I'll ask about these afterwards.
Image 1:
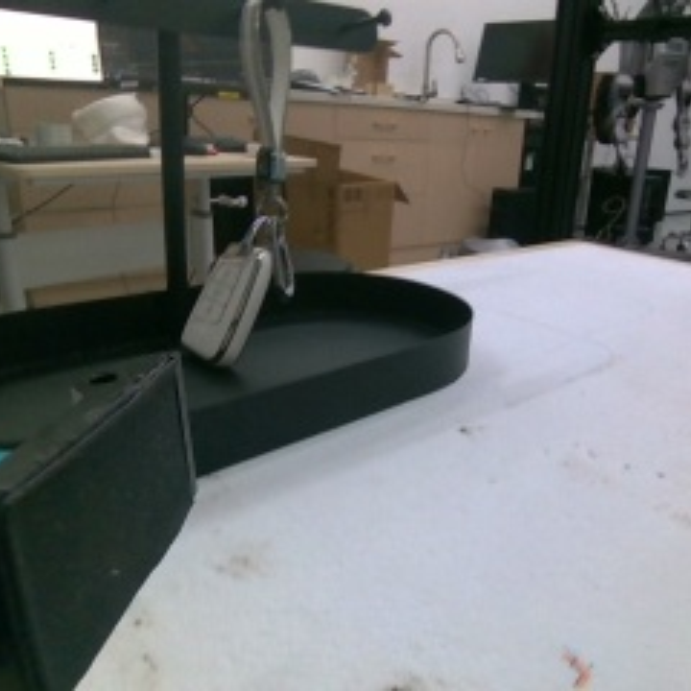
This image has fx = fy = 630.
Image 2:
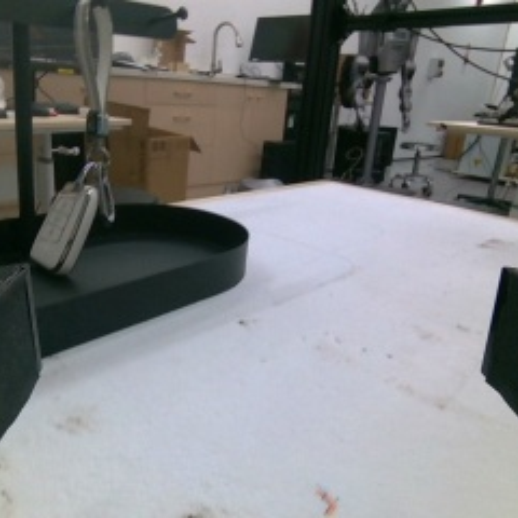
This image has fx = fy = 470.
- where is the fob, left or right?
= left
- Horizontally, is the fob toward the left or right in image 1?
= left
